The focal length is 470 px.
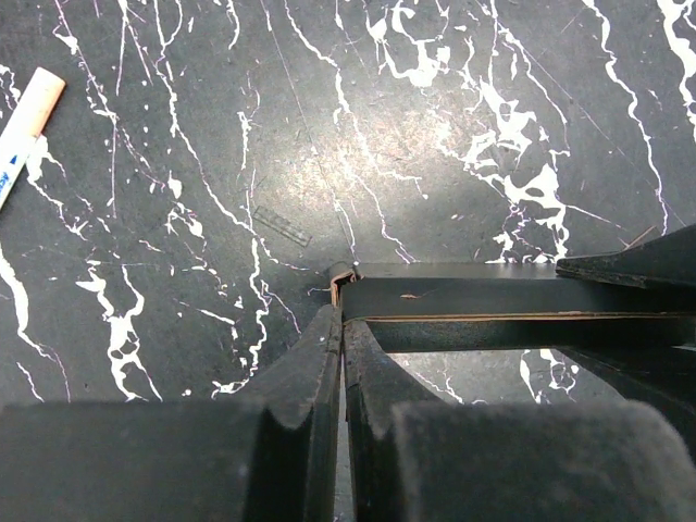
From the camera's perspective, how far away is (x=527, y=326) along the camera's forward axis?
0.520 ft

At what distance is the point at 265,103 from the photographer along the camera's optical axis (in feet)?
0.746

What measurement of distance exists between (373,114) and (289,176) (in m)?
0.051

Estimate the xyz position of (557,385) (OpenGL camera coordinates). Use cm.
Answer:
(11.0, -6.5, -24.4)

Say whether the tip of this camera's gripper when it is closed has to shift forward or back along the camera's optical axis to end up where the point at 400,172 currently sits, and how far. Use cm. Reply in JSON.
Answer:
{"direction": "forward", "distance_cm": 8.4}

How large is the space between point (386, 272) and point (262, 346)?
7.2cm

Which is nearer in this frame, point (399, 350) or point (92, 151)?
point (399, 350)

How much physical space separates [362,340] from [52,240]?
0.186 metres

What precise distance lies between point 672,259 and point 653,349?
4.9cm

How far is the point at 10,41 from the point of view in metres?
0.220

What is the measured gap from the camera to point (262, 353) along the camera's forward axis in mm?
235

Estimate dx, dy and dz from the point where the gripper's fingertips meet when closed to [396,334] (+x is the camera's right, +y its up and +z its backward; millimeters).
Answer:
(18, -5, -4)

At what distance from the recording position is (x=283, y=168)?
0.230 metres

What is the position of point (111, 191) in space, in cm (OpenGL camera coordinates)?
(-11.4, 3.3, -22.6)

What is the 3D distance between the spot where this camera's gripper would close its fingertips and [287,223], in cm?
9.4

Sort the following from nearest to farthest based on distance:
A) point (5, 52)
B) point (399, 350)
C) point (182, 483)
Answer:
1. point (182, 483)
2. point (399, 350)
3. point (5, 52)

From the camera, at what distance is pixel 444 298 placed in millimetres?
155

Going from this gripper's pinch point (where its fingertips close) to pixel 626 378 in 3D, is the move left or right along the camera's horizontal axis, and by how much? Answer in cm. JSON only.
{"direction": "right", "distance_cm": 8.7}

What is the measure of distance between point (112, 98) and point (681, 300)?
0.821 feet

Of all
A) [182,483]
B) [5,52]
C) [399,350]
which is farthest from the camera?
[5,52]

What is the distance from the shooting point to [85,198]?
22.6 centimetres

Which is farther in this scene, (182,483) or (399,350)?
(399,350)

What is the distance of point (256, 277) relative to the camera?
232 millimetres

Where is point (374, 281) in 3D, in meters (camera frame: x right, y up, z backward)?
(0.009, -0.007, -0.157)

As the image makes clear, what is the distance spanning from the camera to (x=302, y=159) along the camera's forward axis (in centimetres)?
23.0

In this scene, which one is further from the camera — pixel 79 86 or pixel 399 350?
pixel 79 86

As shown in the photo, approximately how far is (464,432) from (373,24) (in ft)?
0.765
